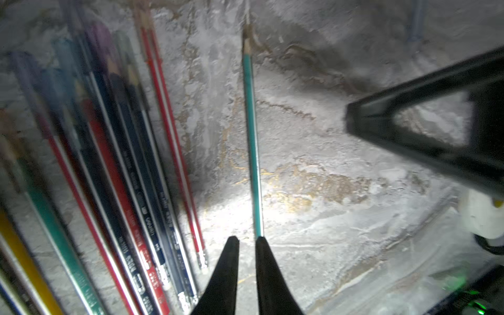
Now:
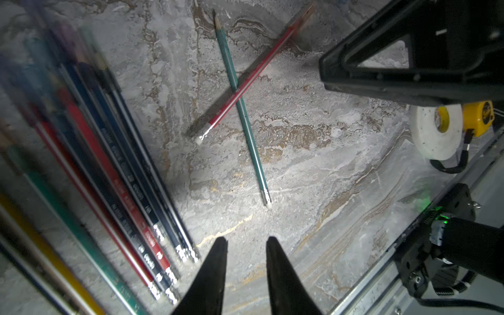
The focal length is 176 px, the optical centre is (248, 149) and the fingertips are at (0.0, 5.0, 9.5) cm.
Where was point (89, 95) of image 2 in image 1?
[114, 111]
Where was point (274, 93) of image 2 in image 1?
[315, 134]
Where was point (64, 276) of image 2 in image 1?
[48, 306]
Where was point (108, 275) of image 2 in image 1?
[95, 311]
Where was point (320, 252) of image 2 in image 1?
out of view
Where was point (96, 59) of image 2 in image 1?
[128, 71]
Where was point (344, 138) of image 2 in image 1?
[382, 197]
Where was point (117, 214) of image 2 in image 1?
[122, 248]
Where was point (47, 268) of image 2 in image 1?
[32, 296]
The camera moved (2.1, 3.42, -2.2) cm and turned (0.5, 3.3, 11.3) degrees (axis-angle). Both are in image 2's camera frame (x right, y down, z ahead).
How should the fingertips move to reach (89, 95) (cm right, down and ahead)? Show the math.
Same point in image 1: (114, 111)
Lens distortion: small
Without the rotation = (114, 111) rotated by (-0.5, -3.3, -11.3) degrees = (92, 140)
Parallax in y = 140 - 95 = 45 px
Pixels from centre = 140 - 149 = -9 px
Depth = (focal length * move down - pixels from centre * move ahead) / parallax = (176 * 3.42 - (-9) * (-2.2)) / 45 = (601.92 - 19.8) / 45 = 582.12 / 45 = 12.9 cm
Right of the camera ≈ -11.7 cm
Down from the camera ≈ -3.7 cm
Offset = (right, down, depth) - fingertips = (-11.7, -3.7, 12.9) - (0.0, 5.0, 9.5) = (-11.7, -8.7, 3.4) cm
Between the fingers? no
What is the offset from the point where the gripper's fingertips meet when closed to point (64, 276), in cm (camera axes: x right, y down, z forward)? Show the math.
Same point in image 1: (48, 306)
Lens distortion: small
Without the rotation = (48, 306) rotated by (-0.5, -3.3, -11.3) degrees = (60, 359)
Parallax in y = 359 - 276 = 83 px
Pixels from centre = 359 - 149 = 210 px
Depth = (focal length * move down - pixels from centre * move ahead) / parallax = (176 * 3.42 - 210 * (-2.2)) / 83 = (601.92 - (-462)) / 83 = 1063.92 / 83 = 12.8 cm
Right of the camera ≈ -13.4 cm
Down from the camera ≈ 8.7 cm
Offset = (right, down, depth) - fingertips = (-13.4, 8.7, 12.8) - (0.0, 5.0, 9.5) = (-13.4, 3.7, 3.3) cm
Between the fingers? no
